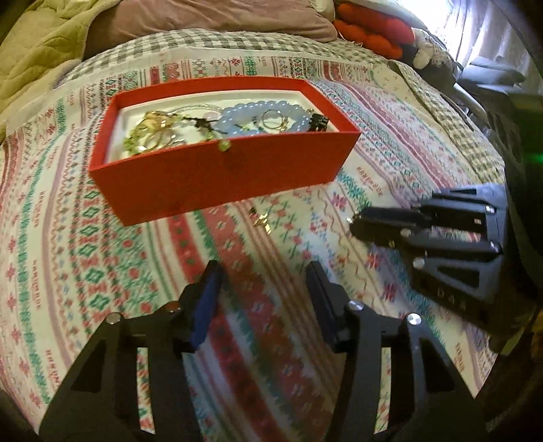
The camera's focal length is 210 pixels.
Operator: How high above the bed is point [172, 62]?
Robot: 0.8 in
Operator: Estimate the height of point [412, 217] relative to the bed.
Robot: 1.6 in
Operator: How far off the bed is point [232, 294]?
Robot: 0.0 in
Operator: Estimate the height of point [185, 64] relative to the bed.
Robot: 0.6 in
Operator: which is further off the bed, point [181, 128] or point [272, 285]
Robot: point [181, 128]
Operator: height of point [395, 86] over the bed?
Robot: 1.2 in
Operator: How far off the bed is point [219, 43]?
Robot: 1.2 in
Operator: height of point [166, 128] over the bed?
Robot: 1.5 in
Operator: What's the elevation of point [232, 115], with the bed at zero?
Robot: 1.6 in
